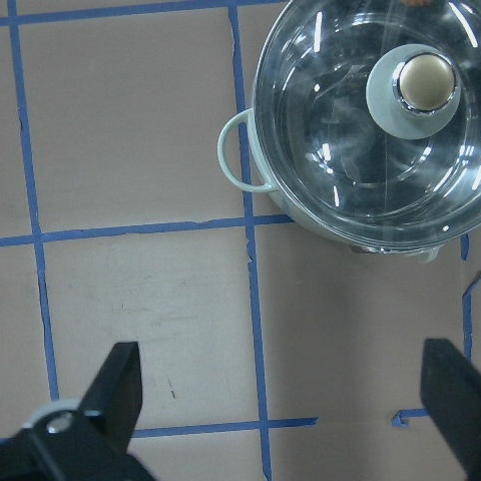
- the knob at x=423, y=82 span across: 3.7 centimeters.
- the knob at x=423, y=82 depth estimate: 31.4 centimeters.
